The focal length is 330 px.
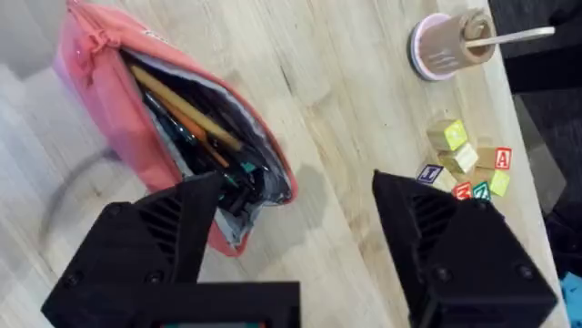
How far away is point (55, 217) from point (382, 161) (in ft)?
1.127

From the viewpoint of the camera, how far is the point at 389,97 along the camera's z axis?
0.407m

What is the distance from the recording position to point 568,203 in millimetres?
1998

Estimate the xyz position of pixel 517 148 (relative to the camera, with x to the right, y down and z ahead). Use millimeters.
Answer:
(336, -18, 500)

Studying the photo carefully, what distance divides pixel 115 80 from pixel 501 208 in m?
0.529

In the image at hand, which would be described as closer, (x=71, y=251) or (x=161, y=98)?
(x=161, y=98)

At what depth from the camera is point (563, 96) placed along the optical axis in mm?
1891

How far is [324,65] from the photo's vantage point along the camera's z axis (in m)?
0.371

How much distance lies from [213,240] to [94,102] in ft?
0.444

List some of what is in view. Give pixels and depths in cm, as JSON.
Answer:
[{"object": "yellow pen", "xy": [186, 109], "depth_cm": 27.9}, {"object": "bag", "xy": [173, 146], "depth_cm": 24.8}]

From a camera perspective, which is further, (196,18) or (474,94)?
(474,94)

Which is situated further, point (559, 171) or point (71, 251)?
point (559, 171)

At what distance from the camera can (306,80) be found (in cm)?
36.5

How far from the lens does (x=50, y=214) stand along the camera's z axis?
0.289m

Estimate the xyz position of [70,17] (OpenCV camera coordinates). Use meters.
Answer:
(-0.153, -0.097, 0.226)

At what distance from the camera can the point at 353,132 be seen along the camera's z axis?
39.3 cm

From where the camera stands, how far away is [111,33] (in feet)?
0.687

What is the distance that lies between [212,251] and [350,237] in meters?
0.164
